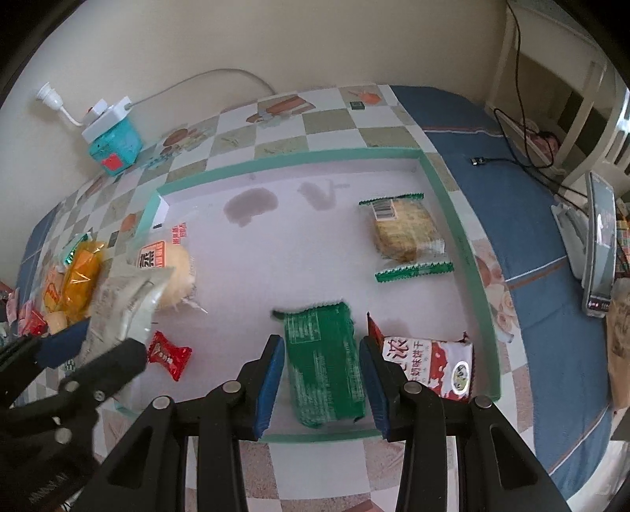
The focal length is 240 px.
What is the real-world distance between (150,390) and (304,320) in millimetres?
157

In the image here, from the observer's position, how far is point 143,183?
0.903 ft

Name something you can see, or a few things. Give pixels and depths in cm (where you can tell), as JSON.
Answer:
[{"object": "green packet", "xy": [325, 362], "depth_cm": 13.5}, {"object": "stand", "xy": [569, 240]}, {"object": "steamed cake packet", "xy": [169, 268], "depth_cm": 11.7}, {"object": "red-white biscuit packet", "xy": [429, 366], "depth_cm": 13.0}, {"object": "red candy", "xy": [169, 355], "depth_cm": 15.8}]

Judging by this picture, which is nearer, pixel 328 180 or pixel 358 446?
pixel 358 446

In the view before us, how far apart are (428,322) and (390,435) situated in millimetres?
117

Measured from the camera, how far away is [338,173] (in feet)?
0.75

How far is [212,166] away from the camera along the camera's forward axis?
0.26 m

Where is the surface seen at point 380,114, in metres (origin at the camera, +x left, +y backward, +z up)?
(-0.087, -0.280, 0.232)

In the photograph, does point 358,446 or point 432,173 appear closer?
point 358,446

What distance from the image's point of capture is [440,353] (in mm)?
133

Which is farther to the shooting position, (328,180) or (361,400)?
(328,180)

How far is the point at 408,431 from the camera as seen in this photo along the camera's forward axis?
63mm

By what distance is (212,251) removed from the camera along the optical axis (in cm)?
20.6

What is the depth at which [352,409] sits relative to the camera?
0.12 meters

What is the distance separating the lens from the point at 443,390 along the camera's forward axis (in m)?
0.12

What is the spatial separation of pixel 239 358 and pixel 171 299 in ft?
0.23

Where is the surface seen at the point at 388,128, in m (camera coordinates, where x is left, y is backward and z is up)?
(-0.091, -0.264, 0.195)

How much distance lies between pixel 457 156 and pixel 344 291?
23.0 cm
